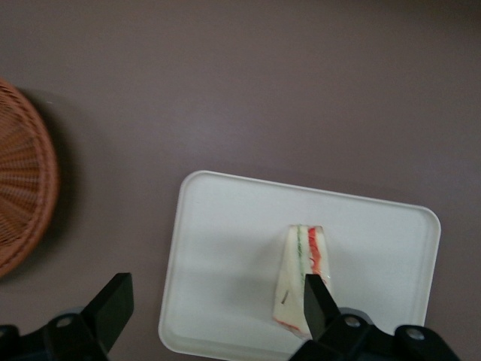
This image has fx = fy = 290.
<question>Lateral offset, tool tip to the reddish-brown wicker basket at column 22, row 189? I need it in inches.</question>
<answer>12 inches to the left</answer>
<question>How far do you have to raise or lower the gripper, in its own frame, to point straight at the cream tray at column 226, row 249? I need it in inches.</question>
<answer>3 inches down</answer>
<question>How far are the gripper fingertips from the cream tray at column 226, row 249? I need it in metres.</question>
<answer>0.26 metres</answer>
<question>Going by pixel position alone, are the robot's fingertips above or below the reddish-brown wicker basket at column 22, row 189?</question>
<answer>below</answer>
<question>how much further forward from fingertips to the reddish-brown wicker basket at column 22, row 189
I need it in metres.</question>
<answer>0.25 metres</answer>
